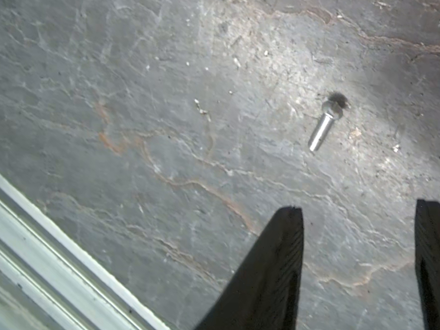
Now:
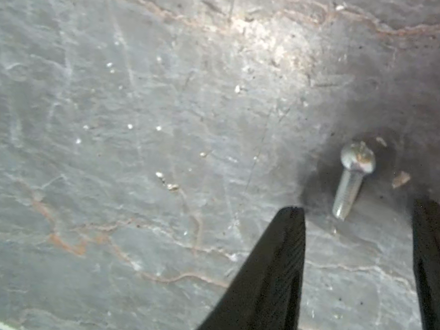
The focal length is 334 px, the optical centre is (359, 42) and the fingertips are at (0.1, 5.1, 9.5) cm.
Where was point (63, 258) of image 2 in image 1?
[103, 153]
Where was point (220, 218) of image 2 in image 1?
[229, 141]
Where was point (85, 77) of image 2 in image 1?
[168, 25]
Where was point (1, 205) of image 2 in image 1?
[71, 103]
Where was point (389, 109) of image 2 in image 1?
[356, 84]
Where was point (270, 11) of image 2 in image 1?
[298, 9]
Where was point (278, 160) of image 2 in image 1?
[279, 105]
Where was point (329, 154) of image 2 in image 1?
[313, 108]
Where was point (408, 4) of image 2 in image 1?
[378, 23]
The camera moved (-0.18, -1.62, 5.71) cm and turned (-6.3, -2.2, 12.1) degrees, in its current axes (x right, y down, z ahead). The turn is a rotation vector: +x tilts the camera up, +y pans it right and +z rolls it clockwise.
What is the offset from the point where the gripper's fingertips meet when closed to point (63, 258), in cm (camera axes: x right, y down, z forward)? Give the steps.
Same point in image 1: (103, 153)
Lens distortion: small
Corrected for the turn = (103, 153) rotated by (6.3, 2.2, -12.1) degrees = (155, 158)
Shift in y = 158 - 258 = -100 px
Pixels from centre = 158 - 42 = 116 px
Depth = (focal length * move down - pixels from centre * move ahead) / shift = (334 * (-1.62) - 116 * 5.71) / (-100) = (-541.08 - 662.36) / (-100) = -1203.44 / (-100) = 12.0 cm
Right of the camera: about -10.6 cm
Down from the camera: about 7.3 cm
Offset = (right, down, depth) - fingertips = (-10.6, 7.3, 12.0) - (0.1, 5.1, 9.5) = (-10.7, 2.2, 2.5) cm
If I closed now, would that point be between the fingertips? no
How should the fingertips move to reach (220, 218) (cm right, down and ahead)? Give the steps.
Same point in image 1: (229, 141)
Lens distortion: small
Corrected for the turn = (229, 141) rotated by (6.3, 2.2, -12.1) degrees = (266, 124)
Shift in y = 124 - 218 = -94 px
Pixels from centre = 124 - 42 = 82 px
Depth = (focal length * move down - pixels from centre * move ahead) / shift = (334 * (-1.62) - 82 * 5.71) / (-94) = (-541.08 - 468.22) / (-94) = -1009.3 / (-94) = 10.7 cm
Right of the camera: about -4.5 cm
Down from the camera: about 5.3 cm
Offset = (right, down, depth) - fingertips = (-4.5, 5.3, 10.7) - (0.1, 5.1, 9.5) = (-4.6, 0.2, 1.2) cm
If I closed now, would that point be between the fingertips? maybe
